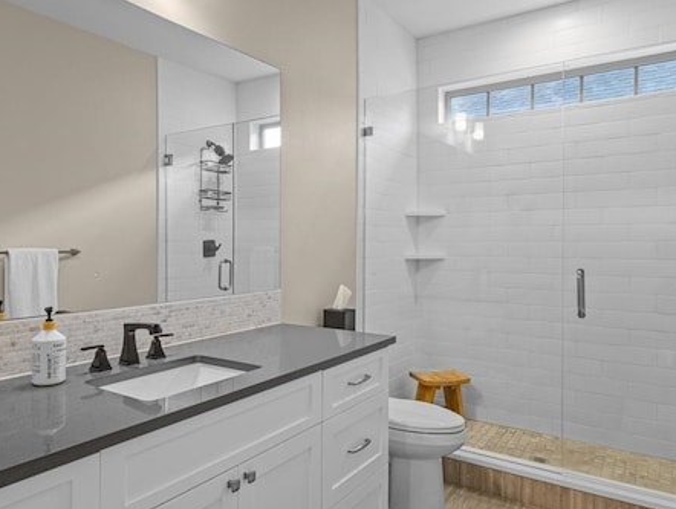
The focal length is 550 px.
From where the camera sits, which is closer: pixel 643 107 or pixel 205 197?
pixel 205 197

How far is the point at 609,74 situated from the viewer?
3.24 meters

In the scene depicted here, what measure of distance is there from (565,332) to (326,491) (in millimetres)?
1953

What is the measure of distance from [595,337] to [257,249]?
1.95m

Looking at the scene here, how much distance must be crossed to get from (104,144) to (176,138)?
304 mm

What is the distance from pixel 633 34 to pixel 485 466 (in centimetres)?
249

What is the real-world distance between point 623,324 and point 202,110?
2.45 m

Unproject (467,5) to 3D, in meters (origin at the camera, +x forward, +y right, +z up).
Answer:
(3.35, 0.77, 1.50)

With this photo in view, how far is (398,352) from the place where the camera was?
341cm

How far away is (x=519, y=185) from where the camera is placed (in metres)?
3.30

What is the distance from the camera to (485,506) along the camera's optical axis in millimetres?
2711

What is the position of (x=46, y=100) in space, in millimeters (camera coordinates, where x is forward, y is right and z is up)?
(1483, -832, 441)

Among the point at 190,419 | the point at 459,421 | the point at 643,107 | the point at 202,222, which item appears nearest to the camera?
the point at 190,419

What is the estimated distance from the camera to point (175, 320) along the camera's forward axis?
6.30 feet

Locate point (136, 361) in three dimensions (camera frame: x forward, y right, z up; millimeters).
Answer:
(1598, -607, -322)

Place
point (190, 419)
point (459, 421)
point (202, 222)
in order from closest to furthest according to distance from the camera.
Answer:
point (190, 419) < point (202, 222) < point (459, 421)

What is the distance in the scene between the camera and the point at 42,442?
948 mm

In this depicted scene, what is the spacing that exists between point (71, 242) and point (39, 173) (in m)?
0.22

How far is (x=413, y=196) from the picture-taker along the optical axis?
11.9ft

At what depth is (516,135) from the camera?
331 cm

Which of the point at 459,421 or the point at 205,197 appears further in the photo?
the point at 459,421

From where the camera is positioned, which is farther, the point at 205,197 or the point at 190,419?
the point at 205,197

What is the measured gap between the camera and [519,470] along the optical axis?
9.13 feet
